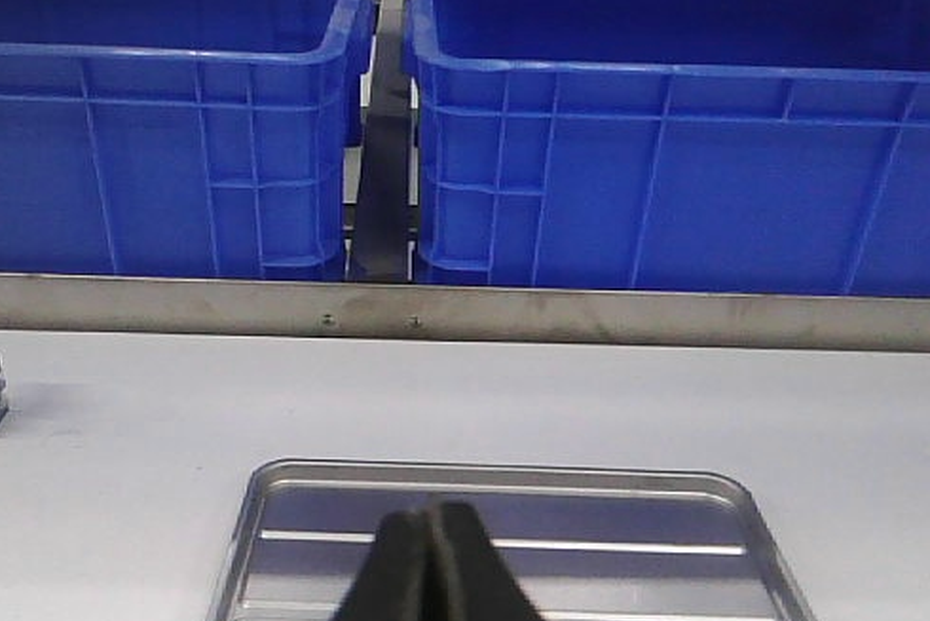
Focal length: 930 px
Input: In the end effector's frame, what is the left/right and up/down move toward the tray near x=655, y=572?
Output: Right 10.0cm, then down 17.0cm
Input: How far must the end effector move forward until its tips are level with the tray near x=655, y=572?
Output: 24.2cm
